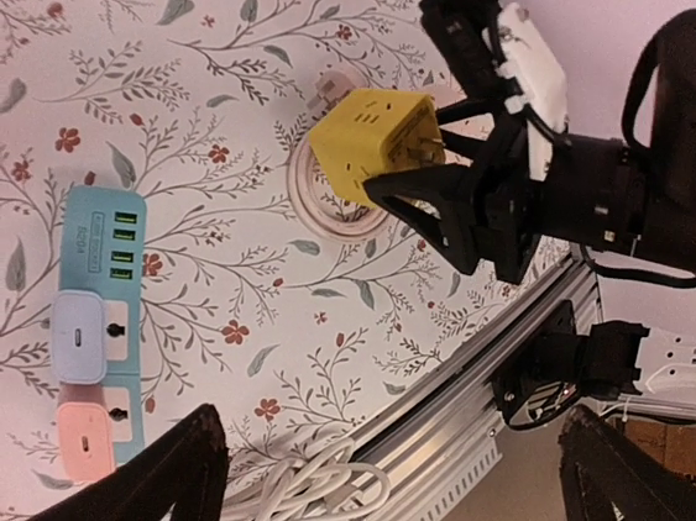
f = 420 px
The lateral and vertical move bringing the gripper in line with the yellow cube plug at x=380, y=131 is 0.8 centimeters to the left and 3.3 centimeters up.
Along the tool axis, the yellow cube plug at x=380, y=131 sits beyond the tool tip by 17.2 centimeters.
